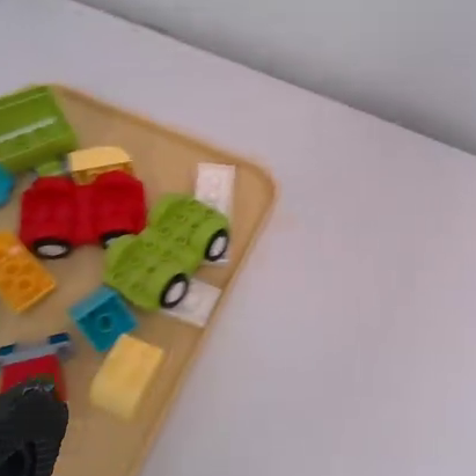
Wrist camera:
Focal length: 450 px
[request] Which side of the photo is the blue block at x=101, y=315 on, right or left?
[reply] Left.
[request] To move the tan tray at x=103, y=448 farther from the frame's centre, would a left or right pan of the camera help?
[reply] Right.
[request] A puck slides from the tan tray at x=103, y=448 horizontally toward the right border of the image. Will it go over the image's central vertical line?
[reply] Yes.
[request] If the photo were mistakenly rotated 180 degrees and then flipped top-to-bottom, which side of centre would the blue block at x=101, y=315 be on, right or left?
[reply] Right.
